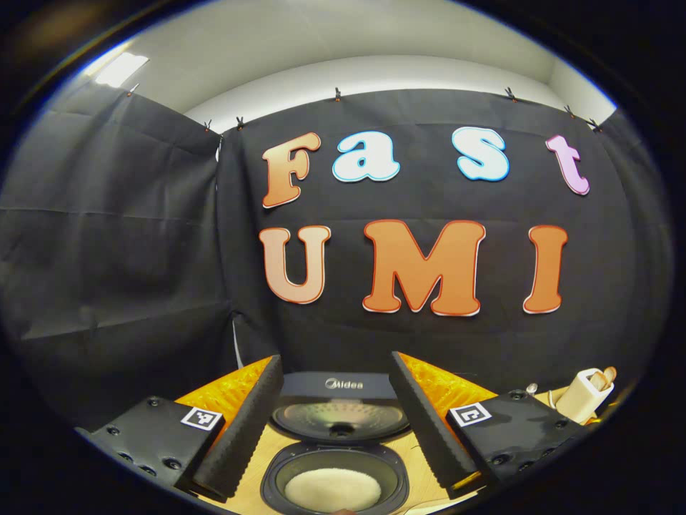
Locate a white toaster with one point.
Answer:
[581, 395]

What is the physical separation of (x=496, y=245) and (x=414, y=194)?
312 millimetres

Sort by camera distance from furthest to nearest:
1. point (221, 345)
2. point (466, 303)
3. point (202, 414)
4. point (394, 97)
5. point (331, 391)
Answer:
point (221, 345)
point (394, 97)
point (466, 303)
point (331, 391)
point (202, 414)

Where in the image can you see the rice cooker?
(335, 458)

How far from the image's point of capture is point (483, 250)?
577 millimetres

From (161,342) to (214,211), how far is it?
72.4cm

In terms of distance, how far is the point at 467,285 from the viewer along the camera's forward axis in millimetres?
594

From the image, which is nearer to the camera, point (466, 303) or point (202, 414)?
point (202, 414)

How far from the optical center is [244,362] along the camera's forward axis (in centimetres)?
101.0

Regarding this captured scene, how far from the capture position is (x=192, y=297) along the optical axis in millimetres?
785

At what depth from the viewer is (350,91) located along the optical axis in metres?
0.80

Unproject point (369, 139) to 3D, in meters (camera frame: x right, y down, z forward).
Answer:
(0.104, -0.492, 0.730)

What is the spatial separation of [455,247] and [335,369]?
65.2 cm

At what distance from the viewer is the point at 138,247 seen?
0.55 meters

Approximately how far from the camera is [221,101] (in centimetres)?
103.7

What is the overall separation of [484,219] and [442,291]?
276mm

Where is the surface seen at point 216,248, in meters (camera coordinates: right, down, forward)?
(-0.601, -0.050, 0.964)

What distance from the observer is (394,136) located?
0.69 meters

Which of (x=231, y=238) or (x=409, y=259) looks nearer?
(x=409, y=259)
